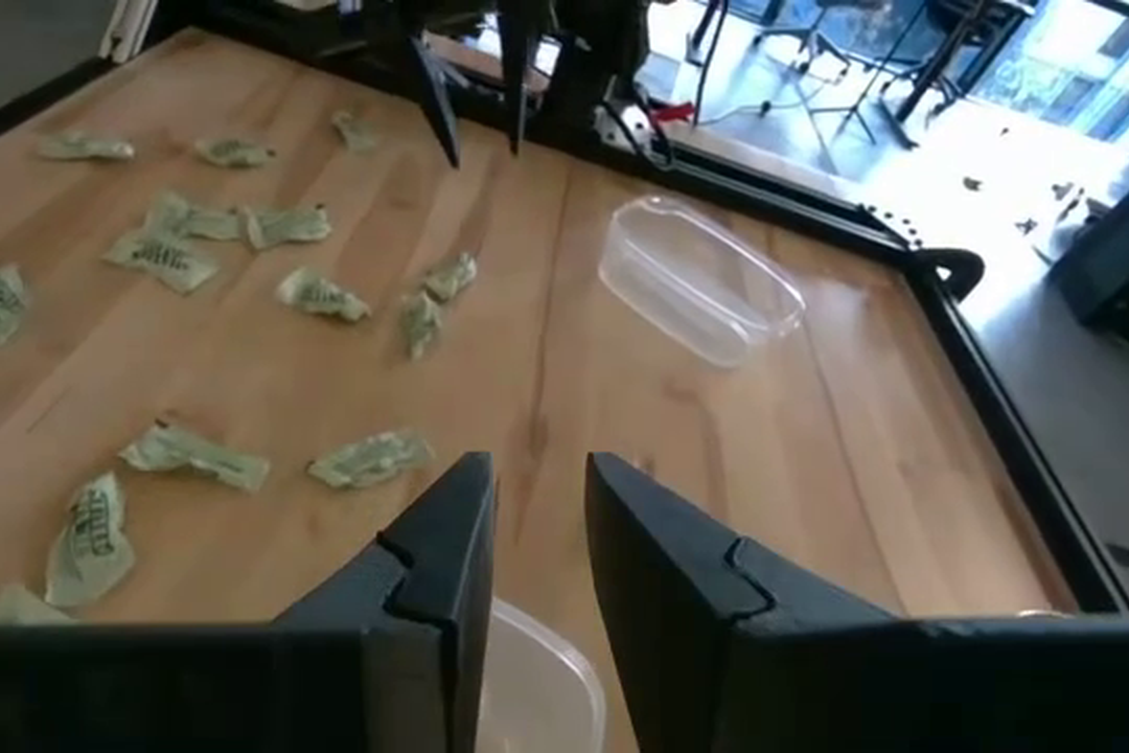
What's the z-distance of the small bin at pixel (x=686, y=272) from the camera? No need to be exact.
About 50 centimeters from the camera.
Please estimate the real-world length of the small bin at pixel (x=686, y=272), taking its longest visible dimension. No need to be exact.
That's around 14 centimeters.
